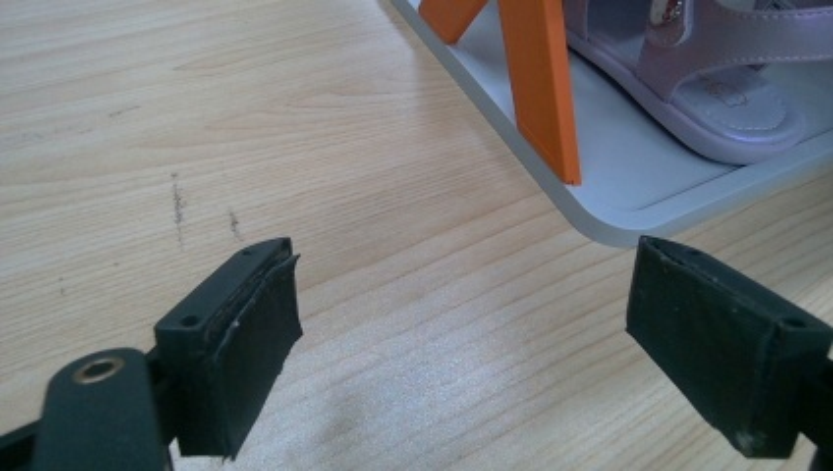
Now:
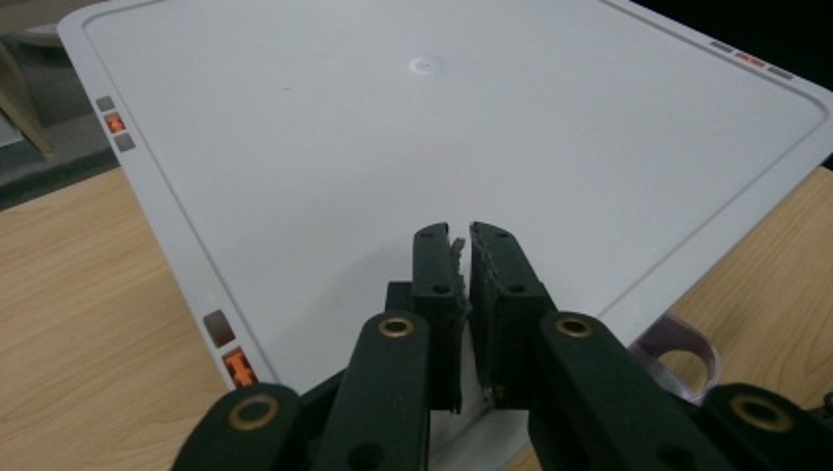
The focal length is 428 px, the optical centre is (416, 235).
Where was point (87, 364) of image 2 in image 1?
[260, 42]
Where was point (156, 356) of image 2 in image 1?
[330, 46]
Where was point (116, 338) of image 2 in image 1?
[289, 28]
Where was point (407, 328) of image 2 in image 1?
on the gripper
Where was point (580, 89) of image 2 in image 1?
out of view
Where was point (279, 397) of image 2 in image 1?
on the gripper
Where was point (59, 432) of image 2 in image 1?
[235, 85]
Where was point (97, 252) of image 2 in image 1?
out of view
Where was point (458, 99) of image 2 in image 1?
out of view
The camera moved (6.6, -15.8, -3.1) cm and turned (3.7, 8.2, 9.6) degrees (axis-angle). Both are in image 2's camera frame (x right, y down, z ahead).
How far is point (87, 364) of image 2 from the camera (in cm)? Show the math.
In image 1: (260, 42)
Lens distortion: small
With the camera's turn undone = (260, 42) rotated by (-3.7, -8.2, -9.6) degrees = (162, 97)
Disparity in y = 97 - 364 = -267 px
Pixels from centre = 97 - 235 = -138 px
Depth = (focal length * move down - pixels from centre * move ahead) / disparity = (428 * (-15.8) - (-138) * (-3.1)) / (-267) = (-6762.4 - 427.8) / (-267) = -7190.2 / (-267) = 26.9 cm
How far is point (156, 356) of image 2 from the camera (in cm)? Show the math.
In image 1: (330, 46)
Lens distortion: small
With the camera's turn undone = (330, 46) rotated by (-3.7, -8.2, -9.6) degrees = (238, 93)
Disparity in y = 93 - 356 = -263 px
Pixels from centre = 93 - 235 = -142 px
Depth = (focal length * move down - pixels from centre * move ahead) / disparity = (428 * (-15.8) - (-142) * (-3.1)) / (-263) = (-6762.4 - 440.2) / (-263) = -7202.6 / (-263) = 27.4 cm
